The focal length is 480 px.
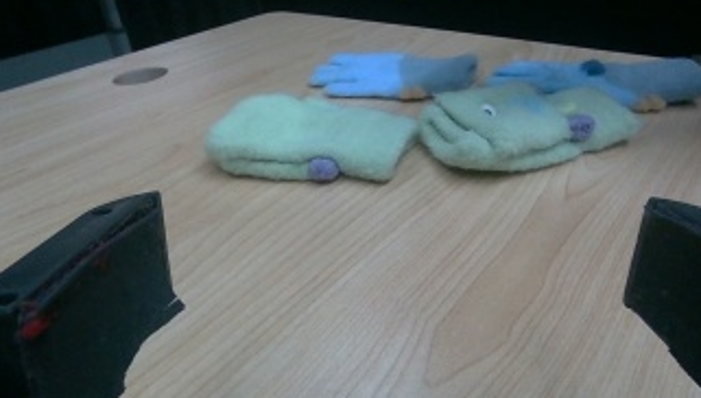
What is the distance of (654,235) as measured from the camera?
8.3 centimetres

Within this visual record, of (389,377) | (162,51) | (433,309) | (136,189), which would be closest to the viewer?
(389,377)

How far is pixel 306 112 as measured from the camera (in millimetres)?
287

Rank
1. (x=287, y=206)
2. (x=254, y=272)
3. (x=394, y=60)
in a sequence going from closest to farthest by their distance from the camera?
1. (x=254, y=272)
2. (x=287, y=206)
3. (x=394, y=60)

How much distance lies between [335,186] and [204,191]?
0.072 meters

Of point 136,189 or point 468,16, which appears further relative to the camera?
point 468,16

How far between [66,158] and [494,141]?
265mm

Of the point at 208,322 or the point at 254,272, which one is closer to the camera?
the point at 208,322

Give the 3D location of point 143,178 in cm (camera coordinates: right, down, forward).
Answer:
(-12.1, -1.2, 27.6)

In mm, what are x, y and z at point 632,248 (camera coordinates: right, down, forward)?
(117, 21, 196)

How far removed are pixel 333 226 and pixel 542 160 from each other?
0.386 ft

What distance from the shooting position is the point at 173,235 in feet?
0.745

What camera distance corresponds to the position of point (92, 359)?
0.226ft

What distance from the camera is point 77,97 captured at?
407 mm

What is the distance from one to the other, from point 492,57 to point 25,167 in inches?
14.34

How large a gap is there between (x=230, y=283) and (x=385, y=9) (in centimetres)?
62.8

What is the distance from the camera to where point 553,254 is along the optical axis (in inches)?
7.72

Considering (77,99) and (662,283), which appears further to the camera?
(77,99)

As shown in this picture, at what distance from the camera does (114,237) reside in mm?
75

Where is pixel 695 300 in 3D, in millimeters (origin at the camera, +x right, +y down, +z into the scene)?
(55, 16, 74)

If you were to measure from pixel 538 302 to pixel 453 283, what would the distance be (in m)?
0.032

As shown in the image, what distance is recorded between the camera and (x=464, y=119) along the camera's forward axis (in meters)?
0.253

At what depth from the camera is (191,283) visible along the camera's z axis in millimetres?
197
